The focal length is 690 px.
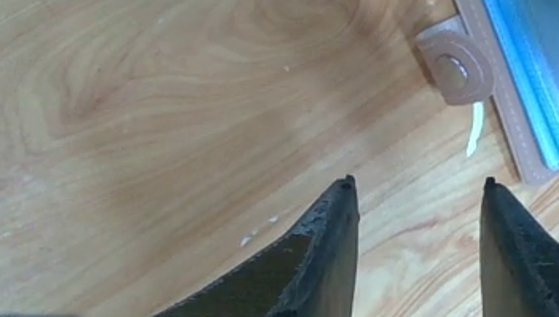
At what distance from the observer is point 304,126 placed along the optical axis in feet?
0.66

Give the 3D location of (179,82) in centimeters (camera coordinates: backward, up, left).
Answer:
(-19.2, 2.1, 2.5)

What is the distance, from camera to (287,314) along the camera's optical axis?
8.2 centimetres

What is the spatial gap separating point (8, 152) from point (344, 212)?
0.10 m

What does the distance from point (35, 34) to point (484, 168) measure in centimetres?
13.4

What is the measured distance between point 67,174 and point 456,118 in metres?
0.11

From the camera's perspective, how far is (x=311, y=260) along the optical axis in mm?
100

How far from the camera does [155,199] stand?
19.5 cm

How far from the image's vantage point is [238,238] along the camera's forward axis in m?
0.20

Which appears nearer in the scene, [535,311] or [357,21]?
[535,311]

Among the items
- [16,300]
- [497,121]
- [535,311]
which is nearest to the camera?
[535,311]

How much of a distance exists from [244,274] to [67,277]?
0.350 feet

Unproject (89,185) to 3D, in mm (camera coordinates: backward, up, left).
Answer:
(-190, -7, 47)

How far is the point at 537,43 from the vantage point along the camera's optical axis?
0.20 m

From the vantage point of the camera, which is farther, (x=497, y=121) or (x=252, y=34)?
(x=497, y=121)

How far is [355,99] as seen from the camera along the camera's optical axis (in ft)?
0.67

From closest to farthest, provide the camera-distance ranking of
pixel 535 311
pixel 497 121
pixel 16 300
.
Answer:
pixel 535 311, pixel 16 300, pixel 497 121

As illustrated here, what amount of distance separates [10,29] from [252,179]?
7.0 centimetres

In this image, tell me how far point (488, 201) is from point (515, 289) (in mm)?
41

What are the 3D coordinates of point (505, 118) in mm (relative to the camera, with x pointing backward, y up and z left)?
(-216, 13, -74)

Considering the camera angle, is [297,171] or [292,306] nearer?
[292,306]

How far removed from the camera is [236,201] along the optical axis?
0.20m

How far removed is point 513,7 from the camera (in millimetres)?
203
